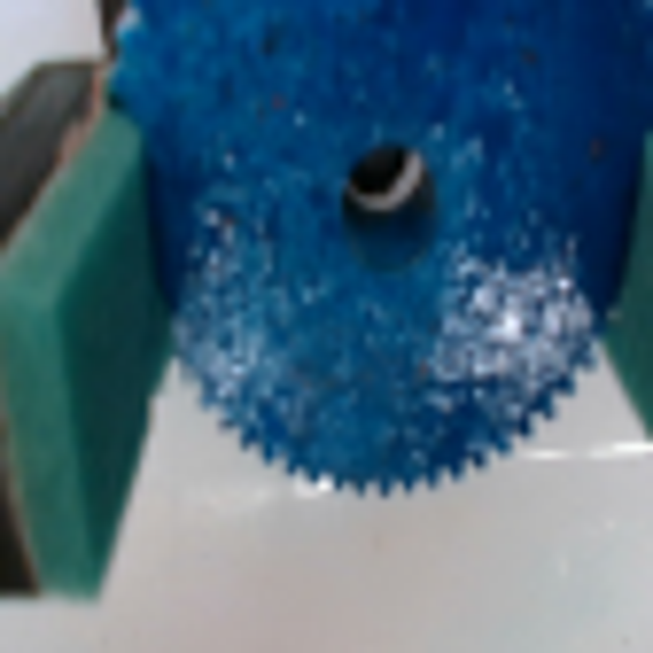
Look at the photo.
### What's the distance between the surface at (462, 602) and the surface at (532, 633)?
Roughly 0.070m.

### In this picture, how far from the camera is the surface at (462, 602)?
Roughly 0.397m.

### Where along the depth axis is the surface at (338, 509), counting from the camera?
Roughly 0.378m.

